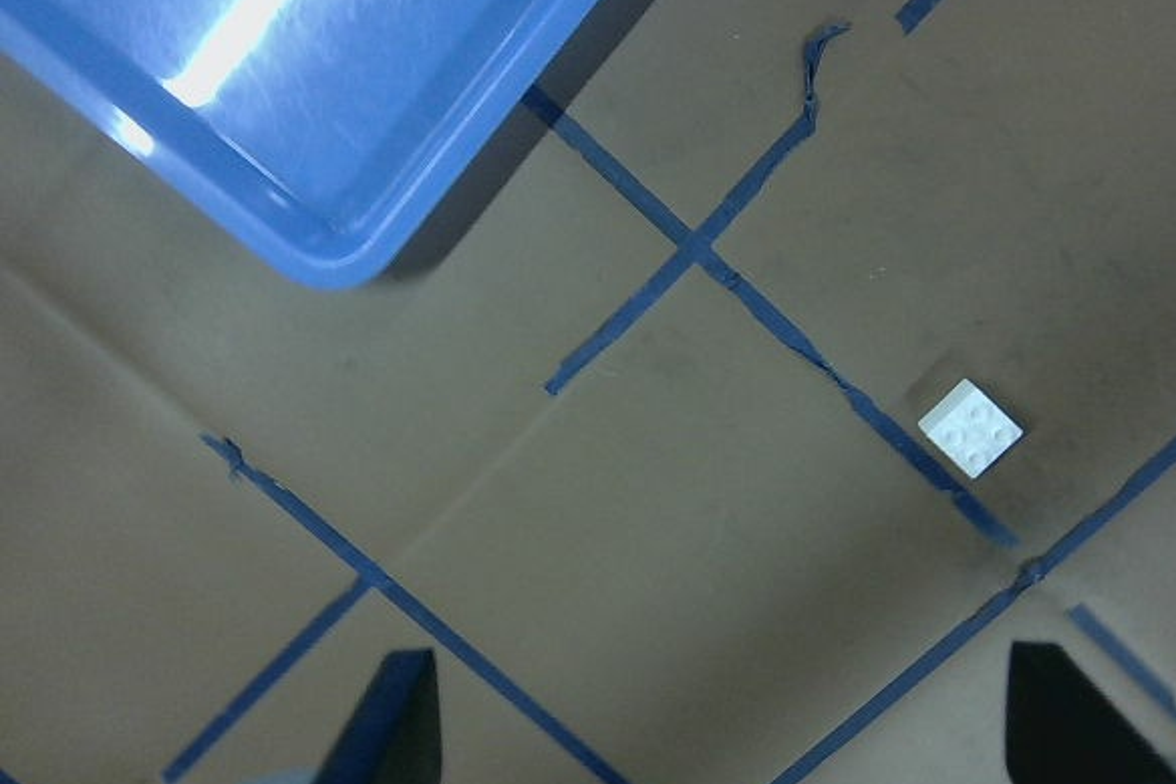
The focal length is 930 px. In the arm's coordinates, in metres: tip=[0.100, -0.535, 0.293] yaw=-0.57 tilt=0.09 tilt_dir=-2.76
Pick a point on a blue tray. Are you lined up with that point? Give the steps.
Blue tray: pixel (303, 29)
Where the gripper would land: (706, 349)
Offset right in the image ≈ -0.185 m
Offset up in the image ≈ 0.153 m
Image right, in the arm's axes = (cos(yaw), sin(yaw)) = (cos(-0.57), sin(-0.57)) = (0.842, -0.540)
Image up, in the arm's axes = (-sin(yaw), cos(yaw)) = (0.540, 0.842)
Move = offset right * image right + offset up * image up = -0.185 * (0.842, -0.540) + 0.153 * (0.540, 0.842) = (-0.073, 0.229) m
Target = tip + move = (0.100, -0.535) + (-0.073, 0.229) = (0.027, -0.306) m
Length of the move = sqrt((-0.073)^2 + 0.229^2) = 0.240 m
Lined up (within 0.02 m)? 0.240 >= 0.02, so no
